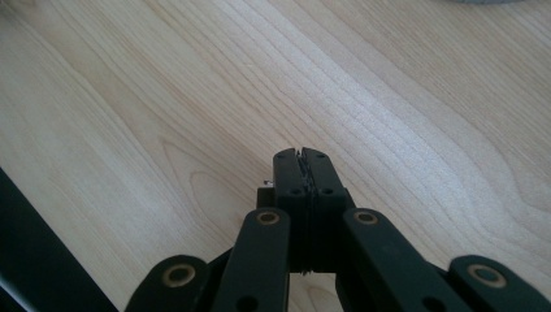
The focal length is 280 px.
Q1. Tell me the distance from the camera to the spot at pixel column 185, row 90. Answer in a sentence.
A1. From the viewpoint of this photo, the spot at pixel column 185, row 90 is 182 mm away.

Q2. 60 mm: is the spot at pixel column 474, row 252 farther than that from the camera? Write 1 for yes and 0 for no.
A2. 1

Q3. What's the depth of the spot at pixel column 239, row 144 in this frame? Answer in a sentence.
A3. The camera is separated from the spot at pixel column 239, row 144 by 176 mm.

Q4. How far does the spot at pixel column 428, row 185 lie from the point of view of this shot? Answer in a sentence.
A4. The camera is separated from the spot at pixel column 428, row 185 by 159 mm.

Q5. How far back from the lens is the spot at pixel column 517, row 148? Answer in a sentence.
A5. The spot at pixel column 517, row 148 lies at roughly 154 mm from the camera.

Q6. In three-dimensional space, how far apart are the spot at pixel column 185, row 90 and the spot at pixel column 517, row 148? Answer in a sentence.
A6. Between the spot at pixel column 185, row 90 and the spot at pixel column 517, row 148, the distance is 197 mm.

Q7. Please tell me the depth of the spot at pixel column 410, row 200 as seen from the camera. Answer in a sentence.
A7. The spot at pixel column 410, row 200 is at a depth of 161 mm.

